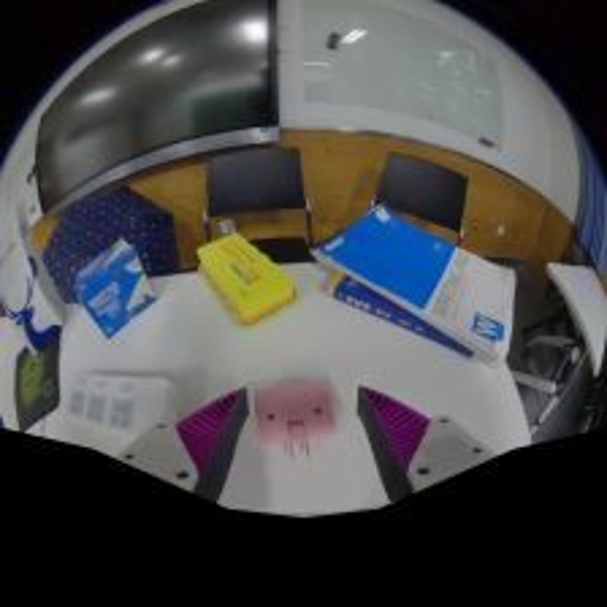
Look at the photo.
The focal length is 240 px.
Q1. What depth would a depth sensor at the camera report for the point at (210, 353)?
[1] 16.4 cm [2] 25.4 cm
A1. [2]

Q2. Relative to the camera, is the point at (174, 269) farther off than the point at (134, 394)?
[1] No [2] Yes
A2. [2]

Q3. Which is at less depth: the point at (166, 161) or the point at (388, 296)?
[1] the point at (166, 161) [2] the point at (388, 296)
A3. [2]

